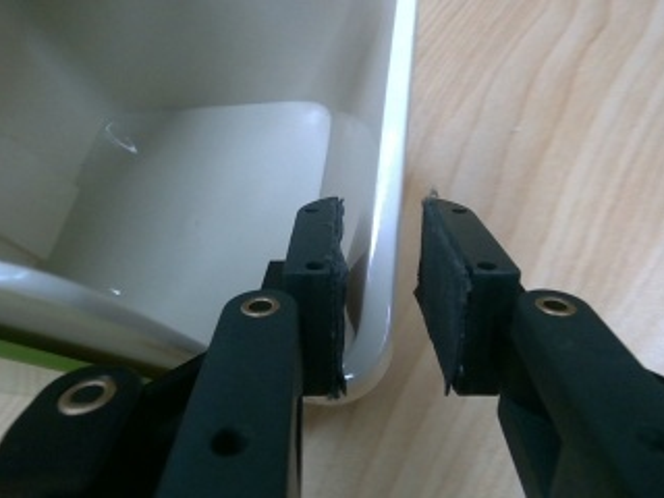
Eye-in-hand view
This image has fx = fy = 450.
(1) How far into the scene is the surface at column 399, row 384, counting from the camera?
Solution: I'd say 14.9 cm.
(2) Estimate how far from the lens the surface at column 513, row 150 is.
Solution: The camera is 17.7 cm from the surface at column 513, row 150.
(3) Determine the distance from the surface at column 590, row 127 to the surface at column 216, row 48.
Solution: Around 16.2 cm.
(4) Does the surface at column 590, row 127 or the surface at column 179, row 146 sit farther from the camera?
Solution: Looks like the surface at column 179, row 146.
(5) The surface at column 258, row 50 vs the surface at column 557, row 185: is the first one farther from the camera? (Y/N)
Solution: Y.
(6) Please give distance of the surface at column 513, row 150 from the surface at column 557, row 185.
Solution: About 2.3 cm apart.
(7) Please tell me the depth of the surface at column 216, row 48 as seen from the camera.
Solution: 20.3 cm, roughly.
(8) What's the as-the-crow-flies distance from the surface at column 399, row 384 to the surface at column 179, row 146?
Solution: My estimate is 15.6 cm.
